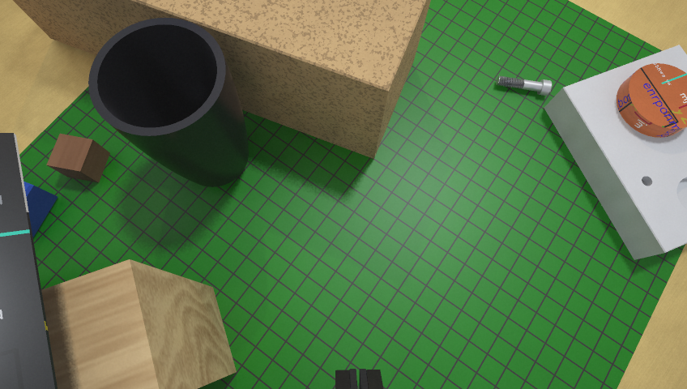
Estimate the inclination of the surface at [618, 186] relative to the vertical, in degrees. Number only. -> 1
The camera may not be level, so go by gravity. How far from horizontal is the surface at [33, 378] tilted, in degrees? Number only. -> 34
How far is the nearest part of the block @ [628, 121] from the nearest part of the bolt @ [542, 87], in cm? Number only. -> 0.6
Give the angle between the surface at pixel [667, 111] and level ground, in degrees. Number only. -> 0
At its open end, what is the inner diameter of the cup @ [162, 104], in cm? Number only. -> 4.8
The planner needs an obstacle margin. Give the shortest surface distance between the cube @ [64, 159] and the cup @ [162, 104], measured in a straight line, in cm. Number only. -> 3.9
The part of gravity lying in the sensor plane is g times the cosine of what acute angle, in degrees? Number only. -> 73
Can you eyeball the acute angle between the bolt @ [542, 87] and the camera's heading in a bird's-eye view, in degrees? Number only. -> 83
